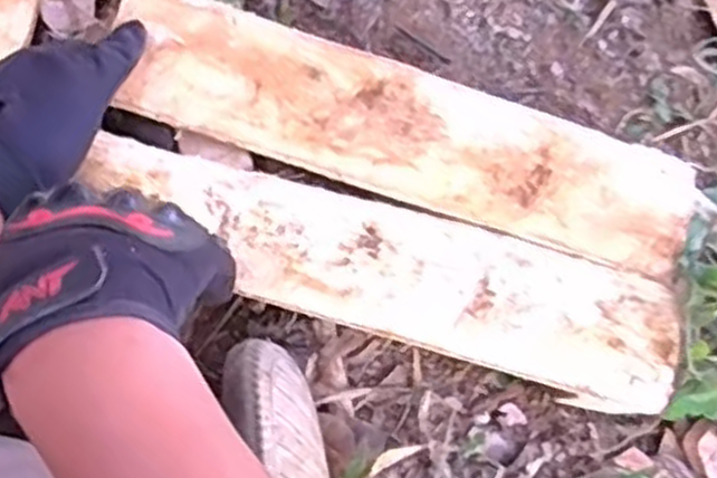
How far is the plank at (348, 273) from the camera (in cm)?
52.5
